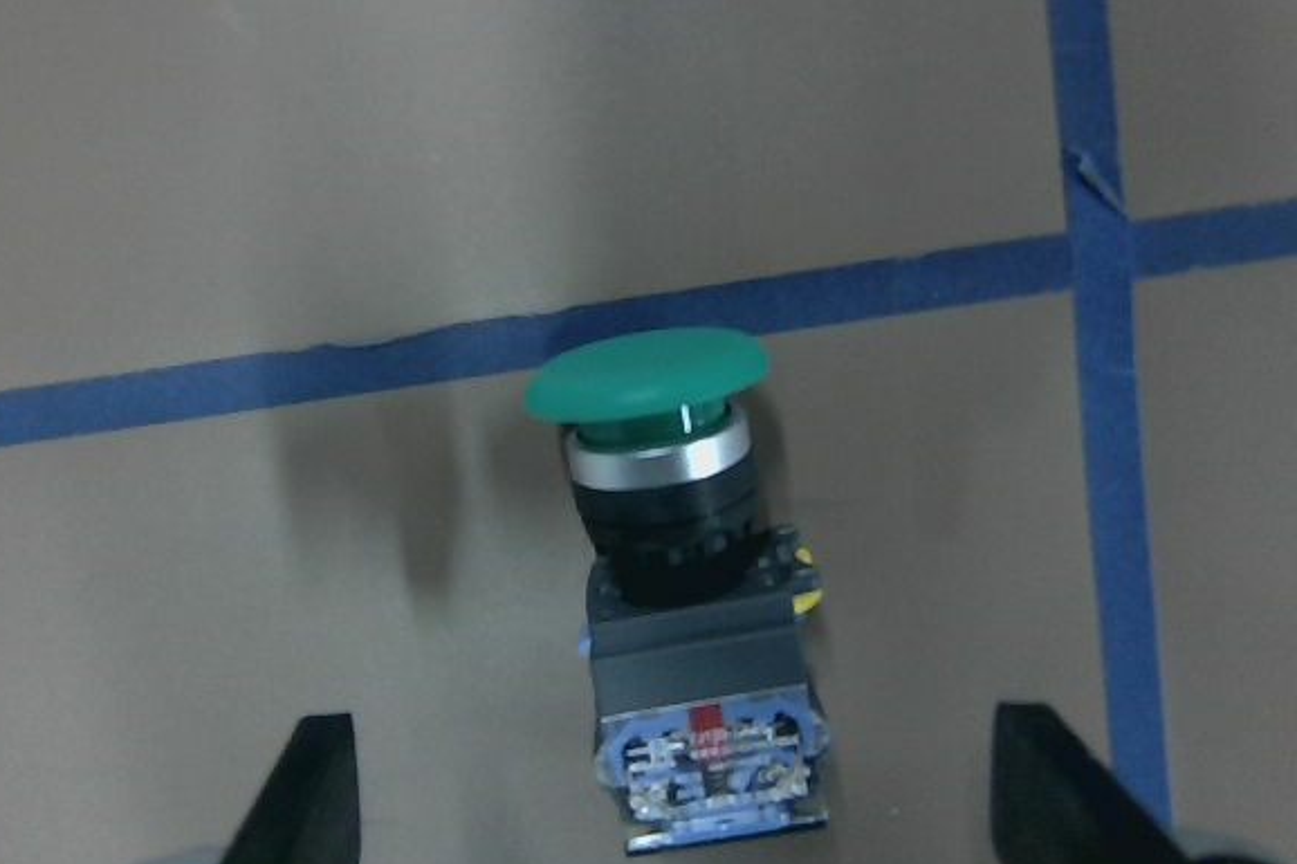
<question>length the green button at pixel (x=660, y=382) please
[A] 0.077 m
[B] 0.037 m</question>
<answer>[B] 0.037 m</answer>
